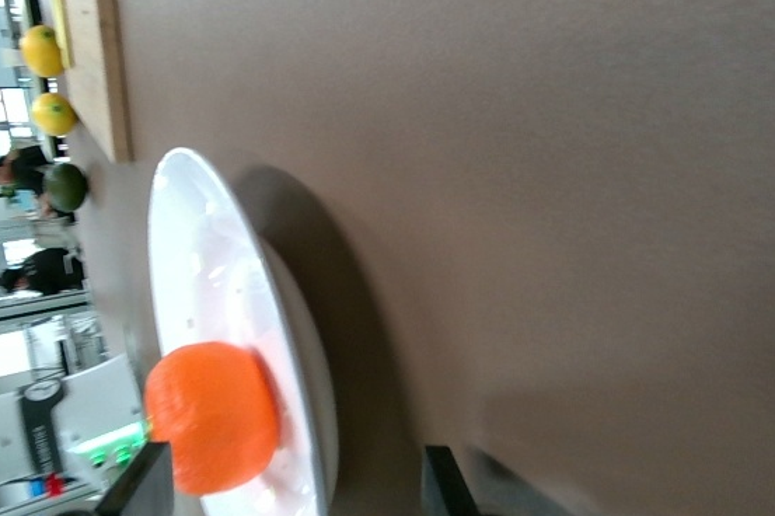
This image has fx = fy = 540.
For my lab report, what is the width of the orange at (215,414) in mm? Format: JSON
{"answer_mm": 63}
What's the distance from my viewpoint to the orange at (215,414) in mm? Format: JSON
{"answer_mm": 243}
